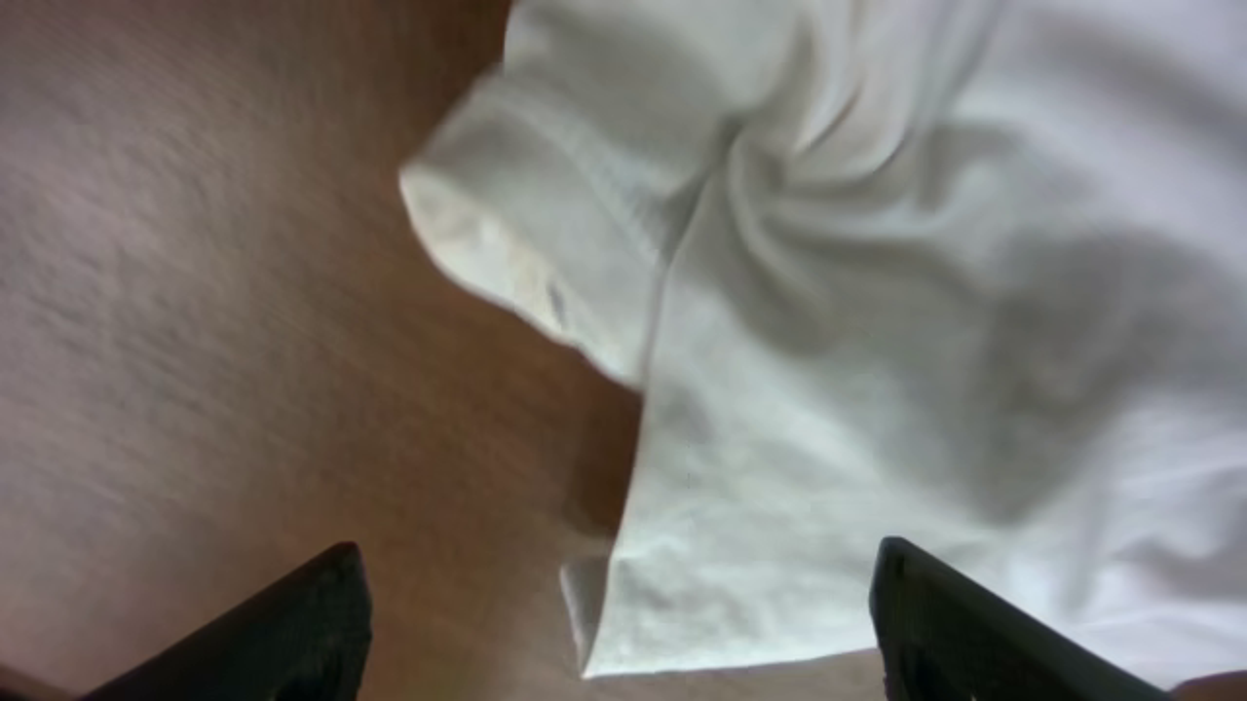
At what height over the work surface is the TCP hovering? ~6.2 centimetres
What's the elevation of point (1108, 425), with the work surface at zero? ~0.0 centimetres
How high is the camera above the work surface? ~13.2 centimetres
